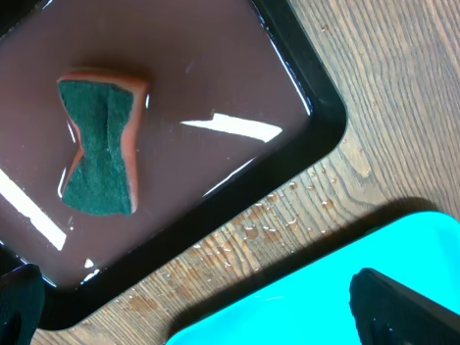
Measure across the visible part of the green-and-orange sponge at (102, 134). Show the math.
Actual size ~ 9.6 cm
Opposite edges: (102, 72), (102, 215)
Size in the image = 215 - 72 = 143 px
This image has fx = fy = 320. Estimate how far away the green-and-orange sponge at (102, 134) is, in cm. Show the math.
Depth = focal length * actual size / size in the image = 320 * 9.6 / 143 = 21.5 cm
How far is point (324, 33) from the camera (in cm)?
21.9
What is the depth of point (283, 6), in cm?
17.6
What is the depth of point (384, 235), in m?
0.28
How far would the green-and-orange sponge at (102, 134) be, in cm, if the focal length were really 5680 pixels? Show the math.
Depth = focal length * actual size / size in the image = 5680 * 9.6 / 143 = 381.3 cm
